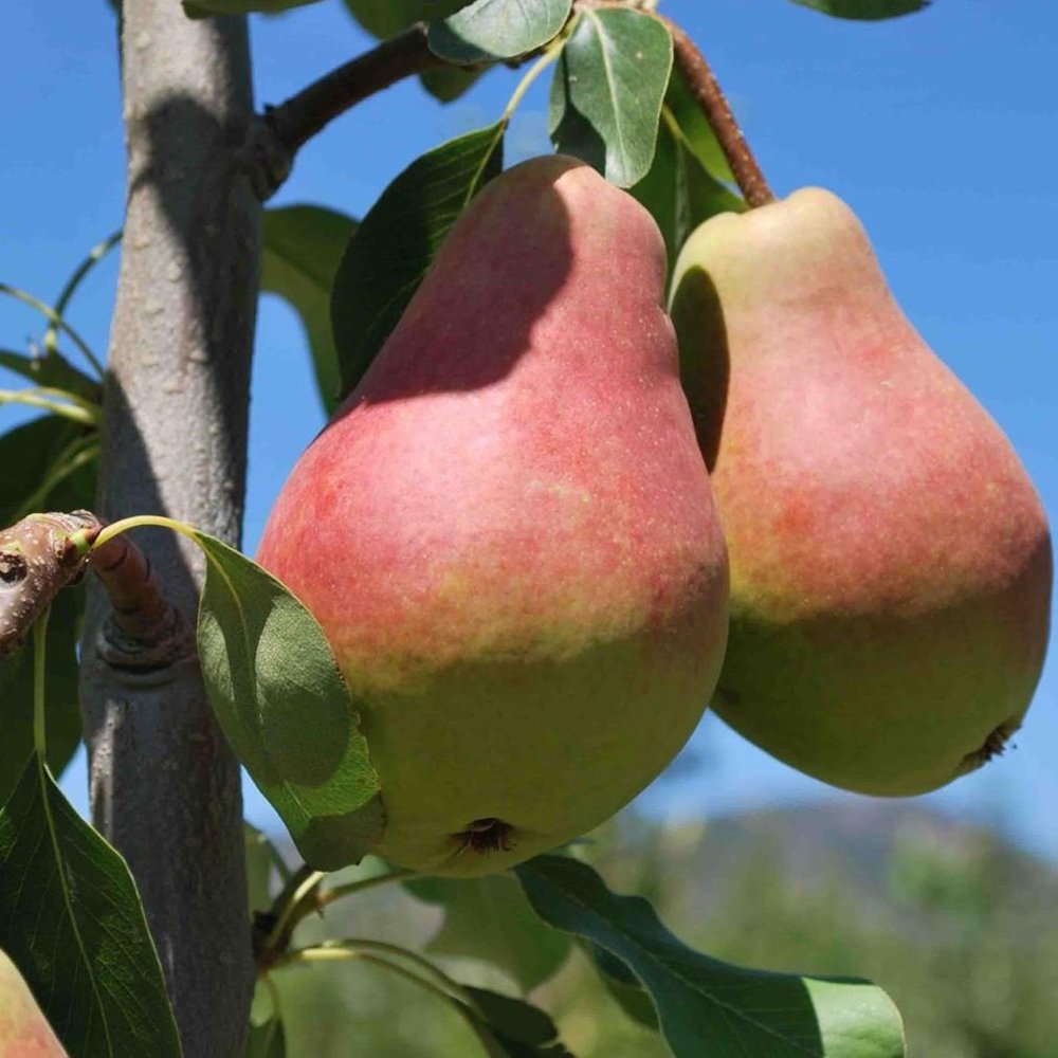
I need the length of the pear near (x=517, y=532). Answer in cm.

About 9.9 cm.

Does the pear near (x=517, y=532) surpass 9 cm in width? True or false?

False.

What's the biggest dimension of the brown twig near (x=717, y=114)? Answer in cm.

About 3.8 cm.

the brown twig near (x=717, y=114) how wide
Answer in cm.

About 0.4 cm.

how long is the thing, the green leaf near (x=287, y=710)
Answer in cm.

About 4.9 cm.

Let me know the depth of the brown twig near (x=717, y=114). Answer in cm.

About 45.3 cm.

